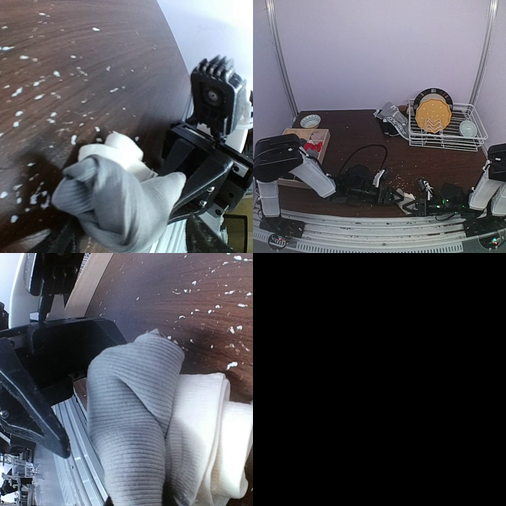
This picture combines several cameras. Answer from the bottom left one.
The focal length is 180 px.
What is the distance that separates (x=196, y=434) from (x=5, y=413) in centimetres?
11.5

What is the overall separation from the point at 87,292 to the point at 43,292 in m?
0.322

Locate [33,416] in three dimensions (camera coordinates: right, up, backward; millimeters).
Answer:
(-43, -17, -74)

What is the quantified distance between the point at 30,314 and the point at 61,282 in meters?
0.039

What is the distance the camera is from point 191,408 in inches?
2.65

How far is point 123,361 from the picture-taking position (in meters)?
0.073

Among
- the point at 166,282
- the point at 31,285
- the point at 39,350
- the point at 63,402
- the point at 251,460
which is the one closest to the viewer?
the point at 251,460

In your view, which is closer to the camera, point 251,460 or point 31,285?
point 251,460

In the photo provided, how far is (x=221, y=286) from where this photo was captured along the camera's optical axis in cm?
9.3

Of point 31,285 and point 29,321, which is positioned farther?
point 29,321

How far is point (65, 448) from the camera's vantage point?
0.067m

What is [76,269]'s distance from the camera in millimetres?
103

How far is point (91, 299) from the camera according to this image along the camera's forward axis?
1.280 feet

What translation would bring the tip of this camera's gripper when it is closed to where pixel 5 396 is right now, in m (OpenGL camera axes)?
(-0.087, 0.043, -0.007)

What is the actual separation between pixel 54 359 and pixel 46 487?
1.328 ft

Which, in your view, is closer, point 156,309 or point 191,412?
point 191,412

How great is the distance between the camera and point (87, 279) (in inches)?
14.53

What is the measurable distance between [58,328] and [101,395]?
0.256 ft

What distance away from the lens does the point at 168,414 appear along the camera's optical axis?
6.9 cm

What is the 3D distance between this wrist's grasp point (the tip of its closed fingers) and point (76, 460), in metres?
0.169

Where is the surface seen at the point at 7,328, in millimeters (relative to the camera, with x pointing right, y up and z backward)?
(-130, 55, -159)

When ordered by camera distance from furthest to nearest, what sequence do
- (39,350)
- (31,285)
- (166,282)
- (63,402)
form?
(63,402) > (166,282) > (39,350) > (31,285)

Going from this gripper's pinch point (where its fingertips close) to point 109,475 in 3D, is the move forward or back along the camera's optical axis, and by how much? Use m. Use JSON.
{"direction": "back", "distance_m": 0.033}

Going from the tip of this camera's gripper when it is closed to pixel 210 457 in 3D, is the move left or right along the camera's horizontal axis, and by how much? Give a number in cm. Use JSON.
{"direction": "right", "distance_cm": 2.4}

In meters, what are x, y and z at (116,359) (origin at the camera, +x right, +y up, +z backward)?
(-0.004, 0.008, -0.074)

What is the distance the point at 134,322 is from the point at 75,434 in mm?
180

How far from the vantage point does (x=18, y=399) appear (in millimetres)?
79
